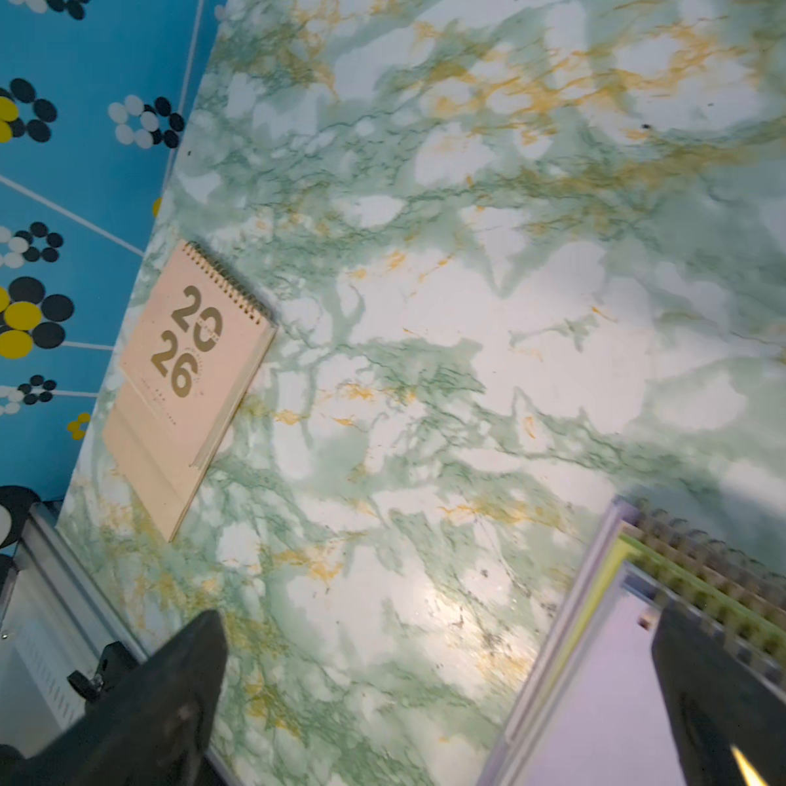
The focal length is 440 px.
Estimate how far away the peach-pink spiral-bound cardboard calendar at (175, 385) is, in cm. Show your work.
Actual span ~ 21.3 cm
Opposite edges: (128, 482), (230, 277)
Span in the image = sqrt((230 - 128)**2 + (482 - 277)**2) = 229 px
Distance = focal length * actual span / span in the image = 440 * 21.3 / 229 = 40.9 cm
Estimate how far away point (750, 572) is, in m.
0.201
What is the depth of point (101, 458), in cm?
45.4
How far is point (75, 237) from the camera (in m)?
0.446
